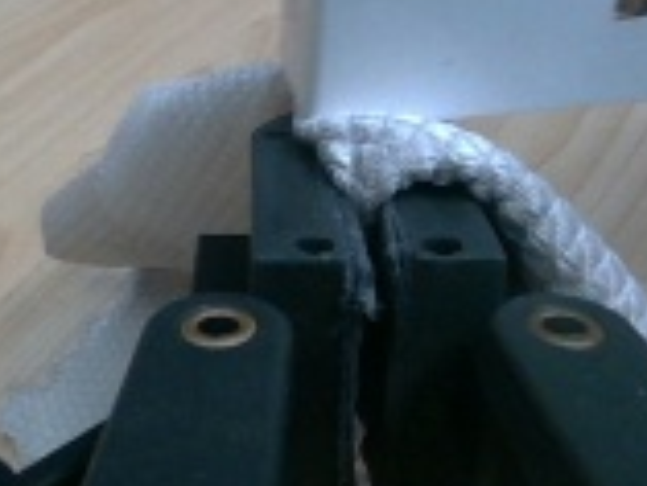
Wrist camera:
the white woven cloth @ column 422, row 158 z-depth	96 mm
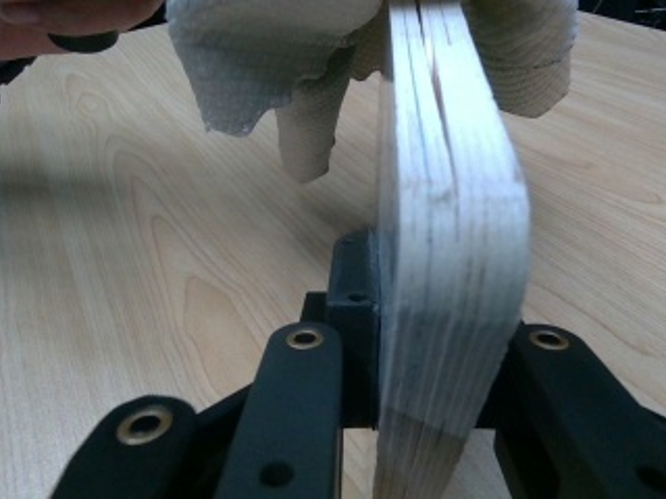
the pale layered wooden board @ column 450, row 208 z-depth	48 mm
